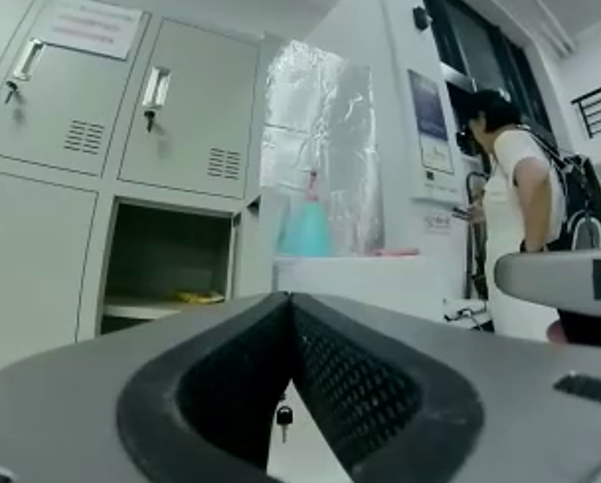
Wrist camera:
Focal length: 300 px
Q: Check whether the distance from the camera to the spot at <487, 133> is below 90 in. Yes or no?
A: yes
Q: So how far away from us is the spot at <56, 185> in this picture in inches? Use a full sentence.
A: In this image, the depth of the spot at <56, 185> is roughly 17.7 in.
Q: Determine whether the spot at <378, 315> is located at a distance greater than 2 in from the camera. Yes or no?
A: yes
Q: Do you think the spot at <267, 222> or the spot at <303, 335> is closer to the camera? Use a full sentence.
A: Between the spot at <267, 222> and the spot at <303, 335>, the one closer to the camera is the spot at <303, 335>.
